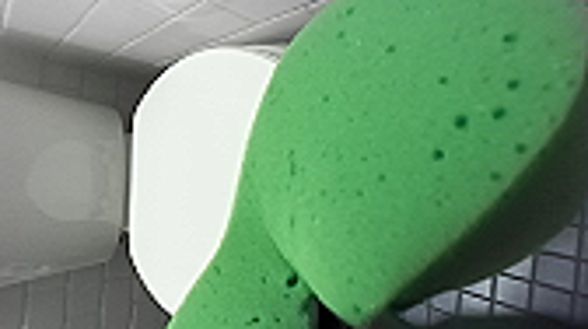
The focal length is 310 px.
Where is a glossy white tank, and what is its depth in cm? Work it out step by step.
Pixel: (61, 141)
Opposite edges: (63, 99), (63, 267)
Size in pixels = 267 - 99 = 168 px
Real size ≈ 32.1 cm
Distance = focal length * real size / size in pixels = 310 * 32.1 / 168 = 59.2 cm
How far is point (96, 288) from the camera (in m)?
0.785
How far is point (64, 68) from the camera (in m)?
0.698
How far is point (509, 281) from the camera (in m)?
0.522
